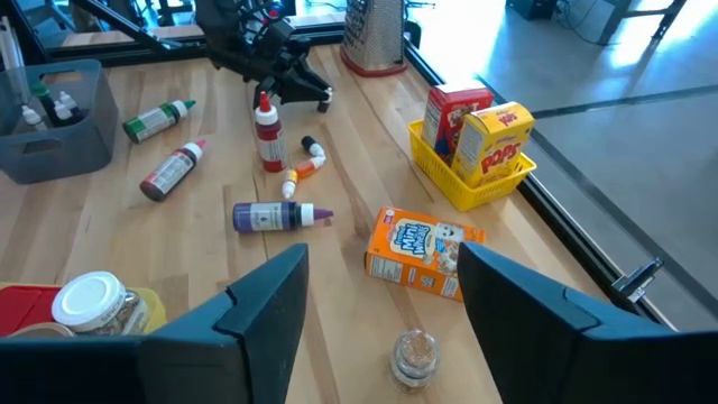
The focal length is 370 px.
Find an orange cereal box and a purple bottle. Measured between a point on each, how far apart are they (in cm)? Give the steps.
Orange cereal box: pixel (412, 254), depth ≈ 38.9 cm
Purple bottle: pixel (260, 217), depth ≈ 43.5 cm
Offset in the image plane ≈ 17.7 cm
Depth offset = 43.5 - 38.9 = 4.6 cm
Straight-line distance = √(offset in the image plane² + depth offset²) = √(17.7² + 4.6²) = 18.3 cm
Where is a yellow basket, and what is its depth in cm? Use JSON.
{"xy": [467, 196], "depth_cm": 46.0}
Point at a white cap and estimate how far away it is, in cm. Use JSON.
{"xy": [88, 301], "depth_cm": 27.1}
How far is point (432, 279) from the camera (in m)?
0.386
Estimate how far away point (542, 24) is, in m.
3.128
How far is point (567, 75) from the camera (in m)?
2.524
